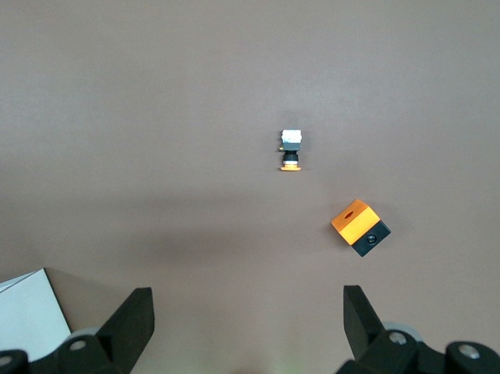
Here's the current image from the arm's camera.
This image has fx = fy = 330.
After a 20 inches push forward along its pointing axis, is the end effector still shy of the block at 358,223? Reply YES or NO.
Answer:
NO
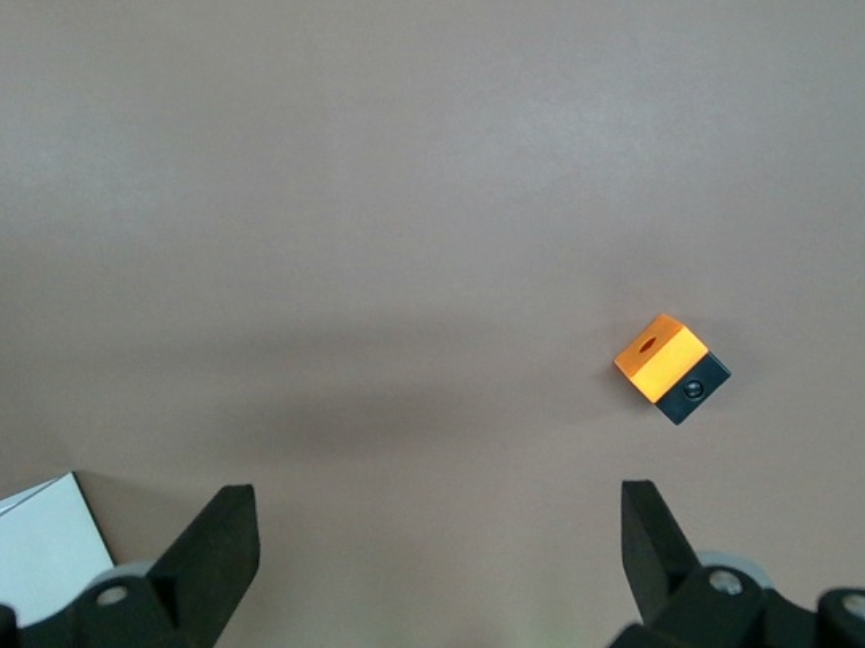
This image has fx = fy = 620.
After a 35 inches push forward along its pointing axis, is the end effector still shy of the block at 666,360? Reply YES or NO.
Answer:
NO
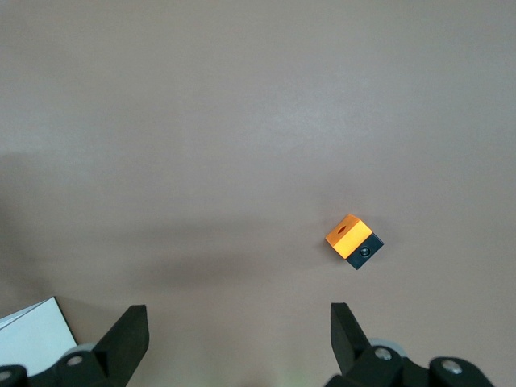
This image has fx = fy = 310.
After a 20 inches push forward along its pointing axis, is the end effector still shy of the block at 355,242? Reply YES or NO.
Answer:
NO
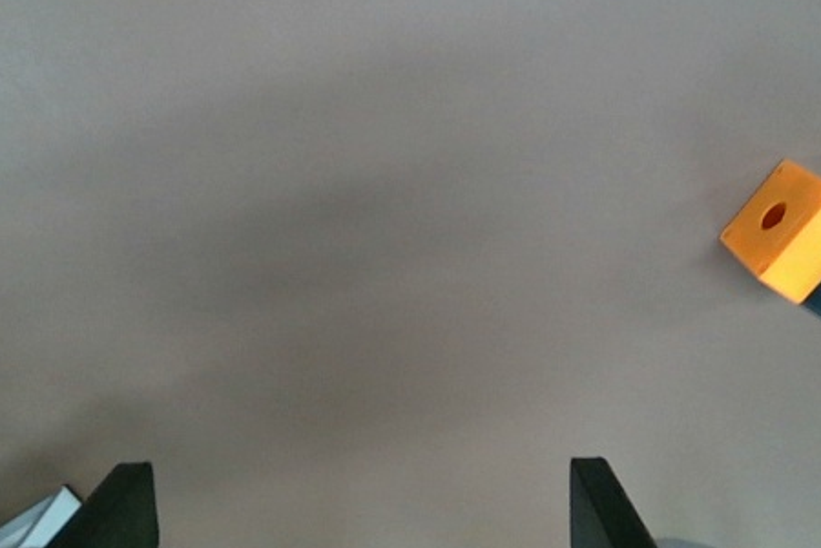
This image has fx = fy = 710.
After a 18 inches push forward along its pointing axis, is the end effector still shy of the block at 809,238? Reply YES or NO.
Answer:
NO
